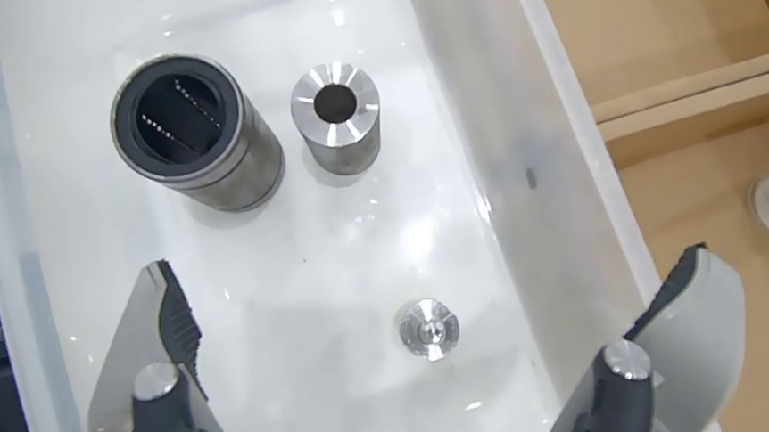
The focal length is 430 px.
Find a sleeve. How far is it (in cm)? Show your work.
Pixel: (337, 126)
Endpoints: (292, 118), (379, 118)
Apparent size = 379 − 292 = 87 px
Real size ≈ 3.8 cm
Distance from the camera = focal length × real size / apparent size = 430 × 3.8 / 87 = 18.8 cm
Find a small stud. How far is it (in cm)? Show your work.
Pixel: (431, 329)
Endpoints: (404, 305), (450, 351)
Apparent size = √((450 − 404)² + (351 − 305)²) = 65 px
Real size ≈ 3.4 cm
Distance from the camera = focal length × real size / apparent size = 430 × 3.4 / 65 = 22.5 cm
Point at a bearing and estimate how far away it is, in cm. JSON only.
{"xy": [195, 135], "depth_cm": 19.9}
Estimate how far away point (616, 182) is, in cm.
13.5
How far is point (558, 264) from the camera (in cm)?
18.2
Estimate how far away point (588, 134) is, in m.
0.137
